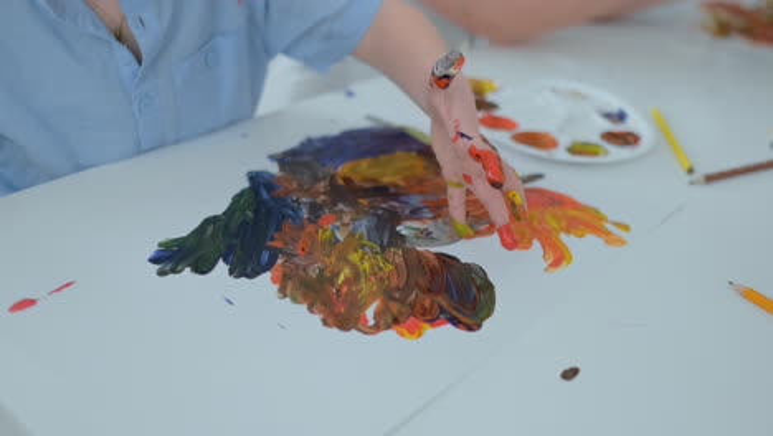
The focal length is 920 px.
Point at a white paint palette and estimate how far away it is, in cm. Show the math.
Location: (569, 124)
Opposite edges: (481, 111), (653, 134)
Size in the image = sqrt((653 - 481)^2 + (134 - 111)^2) = 174 px
Actual size ≈ 17.0 cm
Depth = focal length * actual size / size in the image = 920 * 17.0 / 174 = 89.9 cm
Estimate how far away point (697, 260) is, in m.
0.704
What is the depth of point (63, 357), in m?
0.575
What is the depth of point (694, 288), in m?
0.675
